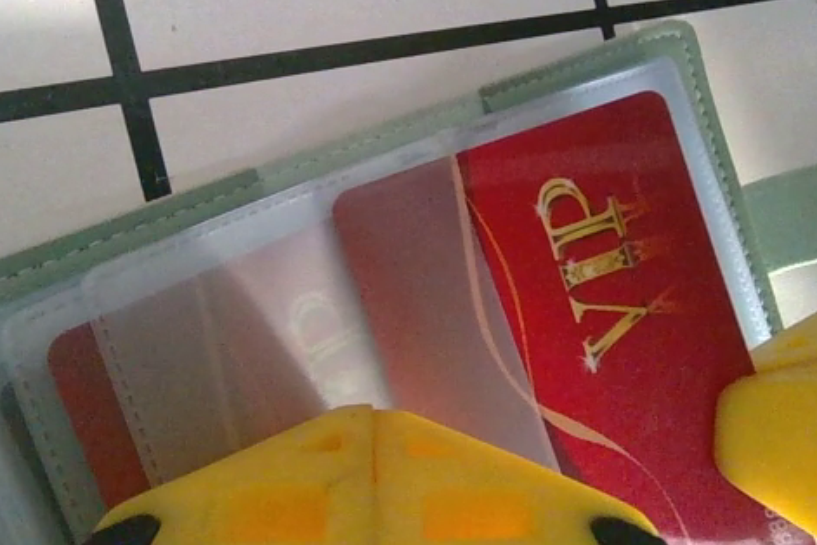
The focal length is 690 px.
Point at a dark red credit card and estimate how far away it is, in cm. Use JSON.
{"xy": [621, 295], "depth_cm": 10.3}
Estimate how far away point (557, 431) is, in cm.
10.2
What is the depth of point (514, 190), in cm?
10.1
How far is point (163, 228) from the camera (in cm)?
9.6
